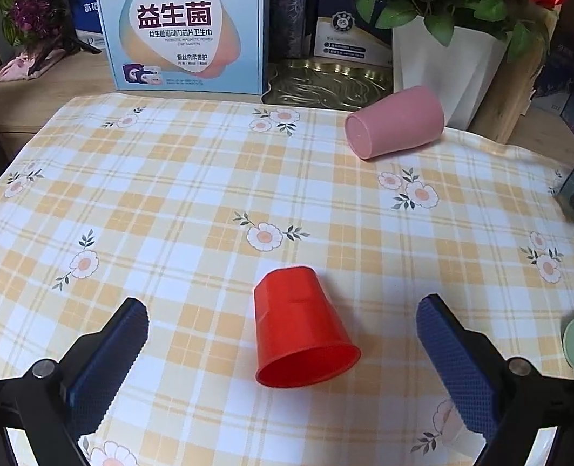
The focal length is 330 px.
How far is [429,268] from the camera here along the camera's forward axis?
11.03 inches

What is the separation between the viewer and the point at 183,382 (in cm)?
21.0

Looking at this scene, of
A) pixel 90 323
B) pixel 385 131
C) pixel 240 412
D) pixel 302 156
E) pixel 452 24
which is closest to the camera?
pixel 240 412

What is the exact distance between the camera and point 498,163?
371 mm

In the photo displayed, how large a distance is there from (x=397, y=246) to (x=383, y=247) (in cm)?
1.4

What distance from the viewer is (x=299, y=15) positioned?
1.622ft

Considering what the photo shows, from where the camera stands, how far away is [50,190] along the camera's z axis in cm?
30.9

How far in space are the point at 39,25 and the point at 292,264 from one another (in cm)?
83.9

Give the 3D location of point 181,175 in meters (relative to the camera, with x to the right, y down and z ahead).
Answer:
(-0.111, -0.060, 0.334)

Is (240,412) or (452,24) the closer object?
(240,412)

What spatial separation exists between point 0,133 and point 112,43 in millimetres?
323

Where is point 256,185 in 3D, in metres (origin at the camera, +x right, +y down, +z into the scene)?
(-0.031, -0.047, 0.331)

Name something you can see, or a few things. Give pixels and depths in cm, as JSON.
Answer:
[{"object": "red cup", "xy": [302, 330], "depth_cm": 18.0}, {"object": "pink cup", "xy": [393, 123], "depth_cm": 33.3}]

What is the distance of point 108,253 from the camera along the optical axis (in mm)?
269

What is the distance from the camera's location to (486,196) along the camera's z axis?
34.4 centimetres

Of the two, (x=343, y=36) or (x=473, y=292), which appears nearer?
(x=473, y=292)

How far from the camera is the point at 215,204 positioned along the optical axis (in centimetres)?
31.1

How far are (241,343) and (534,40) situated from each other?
0.401 metres
